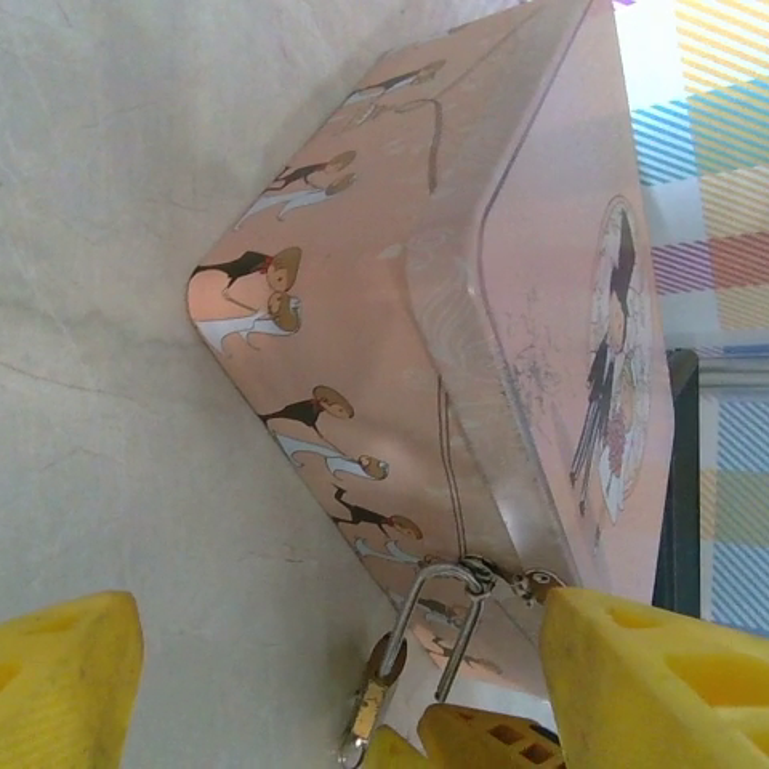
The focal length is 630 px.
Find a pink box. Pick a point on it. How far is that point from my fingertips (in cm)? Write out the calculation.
Where the fingertips would meet: at (339, 624), depth ≈ 9.3 cm
Pink box: at (430, 313), depth ≈ 13.3 cm
Forward = object depth - fingertip depth = 13.3 - 9.3 = 4.0 cm
Right of the fingertips ≈ 2.0 cm
Down from the fingertips ≈ -5.1 cm
Total distance = √(forward² + right² + down²) = √(4.0² + 2.0² + (-5.1)²) = 6.8 cm
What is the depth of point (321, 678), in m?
0.23
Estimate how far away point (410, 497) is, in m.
0.19
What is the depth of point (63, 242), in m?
0.14
